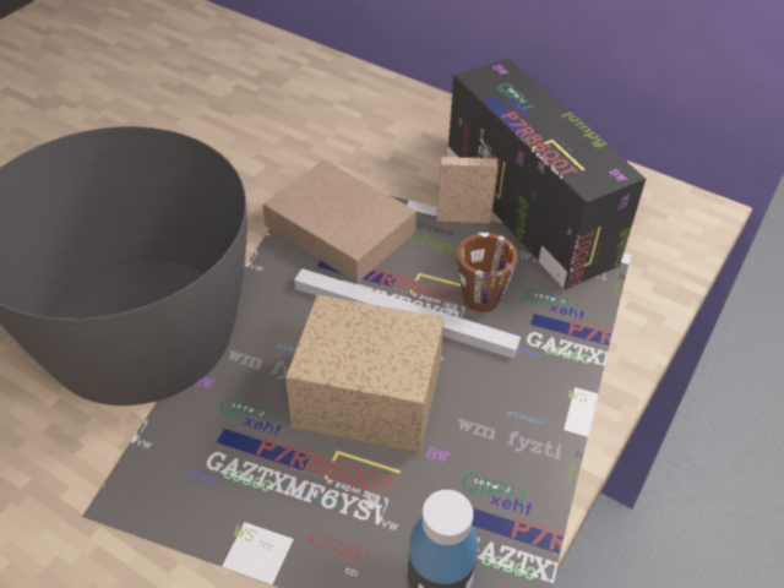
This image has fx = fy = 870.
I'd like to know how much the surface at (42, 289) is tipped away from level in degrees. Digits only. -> 76
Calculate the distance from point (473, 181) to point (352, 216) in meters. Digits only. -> 0.12
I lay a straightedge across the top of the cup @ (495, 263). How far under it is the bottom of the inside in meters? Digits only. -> 0.06
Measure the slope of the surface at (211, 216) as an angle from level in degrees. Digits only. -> 79
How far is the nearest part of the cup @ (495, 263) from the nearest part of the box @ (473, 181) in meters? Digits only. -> 0.08
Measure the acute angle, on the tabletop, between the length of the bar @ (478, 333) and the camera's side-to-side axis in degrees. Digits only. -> 22
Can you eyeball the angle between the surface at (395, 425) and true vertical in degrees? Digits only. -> 0
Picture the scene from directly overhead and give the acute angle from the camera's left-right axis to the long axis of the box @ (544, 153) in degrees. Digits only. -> 61
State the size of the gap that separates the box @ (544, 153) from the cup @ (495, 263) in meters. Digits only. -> 0.05
